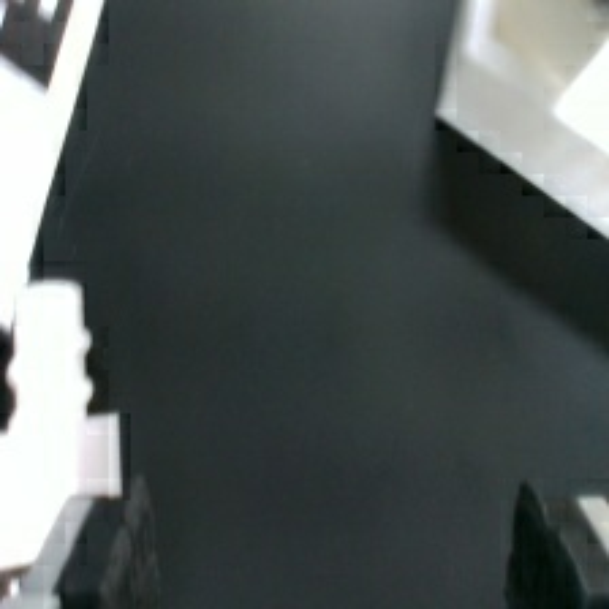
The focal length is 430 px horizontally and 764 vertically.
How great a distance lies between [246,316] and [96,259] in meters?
0.06

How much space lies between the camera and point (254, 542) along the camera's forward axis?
0.503 ft

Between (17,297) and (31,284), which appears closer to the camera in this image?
(17,297)

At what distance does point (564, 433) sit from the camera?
15.4 centimetres

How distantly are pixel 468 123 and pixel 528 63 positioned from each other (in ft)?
0.08

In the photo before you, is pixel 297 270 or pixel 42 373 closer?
pixel 42 373

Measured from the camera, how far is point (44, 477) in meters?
0.13

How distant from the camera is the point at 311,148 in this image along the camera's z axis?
16.4cm

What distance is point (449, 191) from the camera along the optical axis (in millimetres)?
162

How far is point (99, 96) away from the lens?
166mm

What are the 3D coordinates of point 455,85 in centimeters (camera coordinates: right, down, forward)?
(4.9, -4.1, 14.5)

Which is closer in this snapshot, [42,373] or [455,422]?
[42,373]

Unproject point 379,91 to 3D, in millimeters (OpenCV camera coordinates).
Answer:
(27, -45, 165)

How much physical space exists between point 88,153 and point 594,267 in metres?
0.19

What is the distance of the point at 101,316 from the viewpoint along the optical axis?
160 mm

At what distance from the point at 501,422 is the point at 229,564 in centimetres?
10.1

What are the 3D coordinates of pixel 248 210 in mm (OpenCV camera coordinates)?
(-23, -19, 162)

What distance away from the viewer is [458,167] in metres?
0.16

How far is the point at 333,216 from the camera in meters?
0.16
